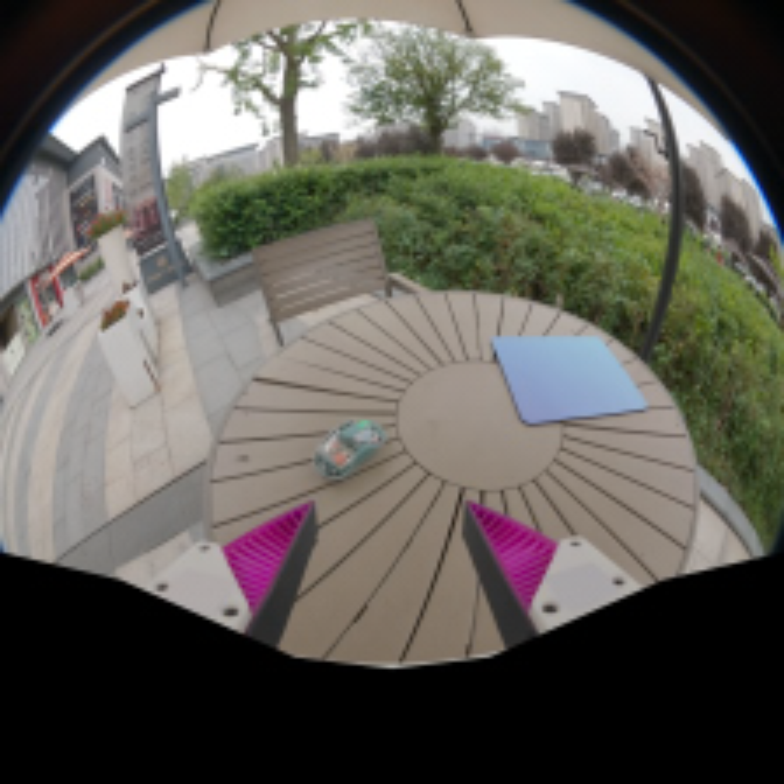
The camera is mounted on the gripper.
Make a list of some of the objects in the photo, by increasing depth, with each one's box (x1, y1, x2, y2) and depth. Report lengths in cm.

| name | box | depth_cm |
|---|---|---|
| green toy car | [315, 420, 385, 480] | 36.9 |
| blue mouse pad | [494, 336, 648, 424] | 45.9 |
| brown wooden chair | [252, 220, 392, 346] | 105.4 |
| white planter | [122, 284, 161, 360] | 203.0 |
| green tree | [164, 158, 196, 224] | 312.1 |

